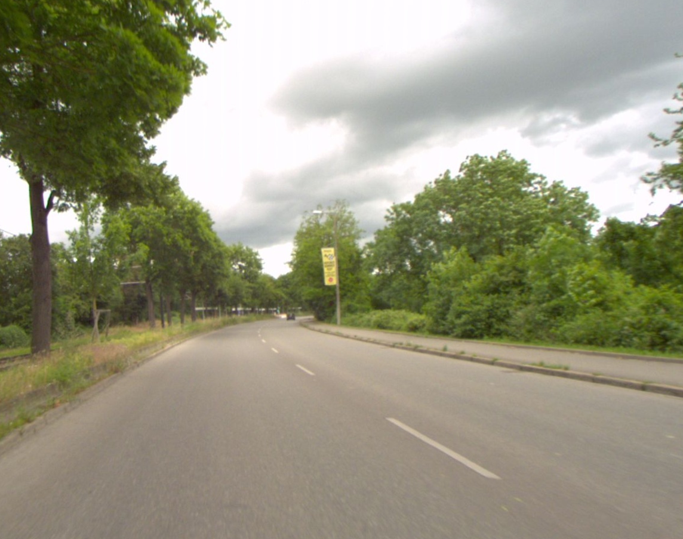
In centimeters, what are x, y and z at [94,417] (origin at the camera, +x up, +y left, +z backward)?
(-250, 422, -842)

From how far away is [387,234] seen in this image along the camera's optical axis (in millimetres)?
61729

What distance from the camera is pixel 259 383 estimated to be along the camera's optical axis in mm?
13214

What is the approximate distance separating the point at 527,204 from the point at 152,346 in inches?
1285

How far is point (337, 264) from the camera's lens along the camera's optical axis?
180 feet

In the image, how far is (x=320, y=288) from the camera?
64.4 m

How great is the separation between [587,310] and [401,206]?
36.8m

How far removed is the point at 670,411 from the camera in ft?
31.4

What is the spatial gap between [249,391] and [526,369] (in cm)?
682

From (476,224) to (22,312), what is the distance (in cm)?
4018

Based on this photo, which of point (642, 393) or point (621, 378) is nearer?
point (642, 393)

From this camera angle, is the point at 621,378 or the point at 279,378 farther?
the point at 279,378

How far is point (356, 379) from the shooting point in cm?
1377

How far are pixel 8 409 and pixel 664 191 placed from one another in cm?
2562

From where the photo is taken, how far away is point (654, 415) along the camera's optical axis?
935cm

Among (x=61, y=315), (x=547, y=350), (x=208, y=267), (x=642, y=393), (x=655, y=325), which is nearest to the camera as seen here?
(x=642, y=393)

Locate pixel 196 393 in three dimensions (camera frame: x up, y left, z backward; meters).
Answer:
(-2.69, 3.23, -11.34)

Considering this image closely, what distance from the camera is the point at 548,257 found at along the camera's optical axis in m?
21.6

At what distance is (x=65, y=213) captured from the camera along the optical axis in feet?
61.9

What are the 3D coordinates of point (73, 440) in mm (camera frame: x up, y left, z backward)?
(-2380, 3759, -6816)

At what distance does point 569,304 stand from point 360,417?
13.5 m

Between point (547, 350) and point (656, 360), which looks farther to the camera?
point (547, 350)

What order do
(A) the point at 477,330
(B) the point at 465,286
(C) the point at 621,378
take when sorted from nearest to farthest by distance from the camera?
(C) the point at 621,378 → (A) the point at 477,330 → (B) the point at 465,286
